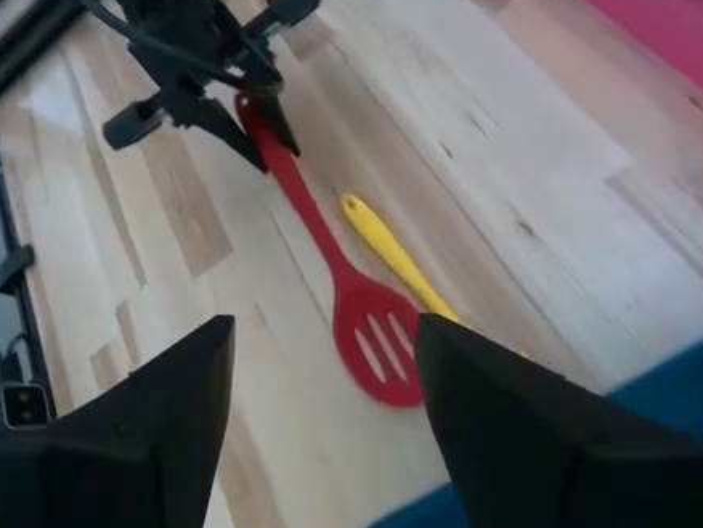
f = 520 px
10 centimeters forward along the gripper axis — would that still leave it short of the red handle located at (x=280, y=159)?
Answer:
yes
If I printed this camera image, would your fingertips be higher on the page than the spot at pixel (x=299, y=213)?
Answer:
no
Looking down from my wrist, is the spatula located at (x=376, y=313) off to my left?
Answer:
no
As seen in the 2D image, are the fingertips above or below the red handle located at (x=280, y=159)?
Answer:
below
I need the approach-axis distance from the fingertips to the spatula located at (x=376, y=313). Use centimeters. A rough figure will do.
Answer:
22 centimeters
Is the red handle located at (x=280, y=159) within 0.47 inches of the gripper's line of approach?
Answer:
no
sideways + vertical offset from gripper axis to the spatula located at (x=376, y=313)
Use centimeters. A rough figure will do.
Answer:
right 6 centimeters, down 11 centimeters
